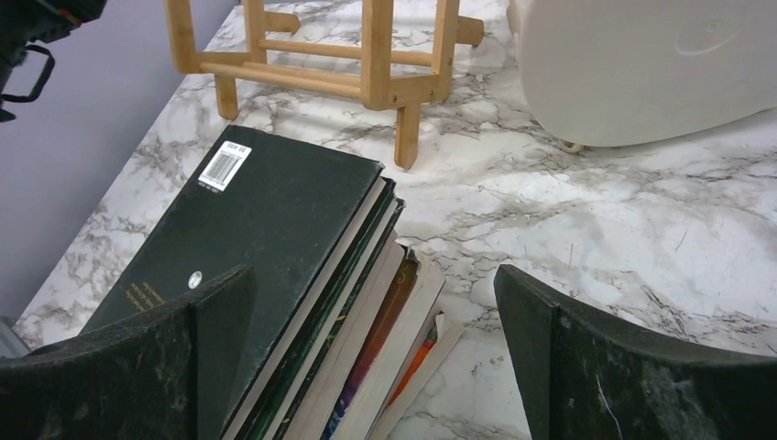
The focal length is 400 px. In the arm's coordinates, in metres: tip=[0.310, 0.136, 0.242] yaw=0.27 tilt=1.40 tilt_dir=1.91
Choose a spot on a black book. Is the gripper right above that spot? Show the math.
Black book: pixel (276, 206)
Where the gripper would land: (487, 366)
Error right in the image ≈ -0.063 m
Error up in the image ≈ 0.053 m
Image right, in the arm's axes = (cos(yaw), sin(yaw)) = (cos(0.27), sin(0.27)) = (0.964, 0.267)
Image up, in the arm's axes = (-sin(yaw), cos(yaw)) = (-0.267, 0.964)
Move = error right · image right + error up · image up = -0.063 · (0.964, 0.267) + 0.053 · (-0.267, 0.964) = (-0.075, 0.034) m
Target = tip + move = (0.310, 0.136) + (-0.075, 0.034) = (0.235, 0.170) m
Distance to move = √((-0.075)² + 0.034²) = 0.082 m
Lined up (within 0.02 m)? 0.082 ≥ 0.02, so no
